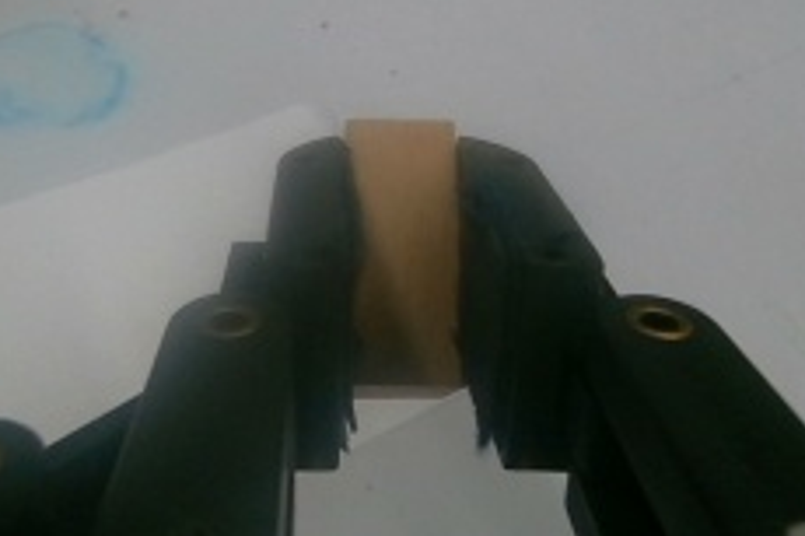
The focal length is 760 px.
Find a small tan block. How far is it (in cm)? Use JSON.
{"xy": [404, 264], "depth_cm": 9.6}
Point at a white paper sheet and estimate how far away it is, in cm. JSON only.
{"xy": [71, 271], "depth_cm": 21.0}
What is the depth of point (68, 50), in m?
0.252
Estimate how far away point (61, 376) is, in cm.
19.4
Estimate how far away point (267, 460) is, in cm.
5.7
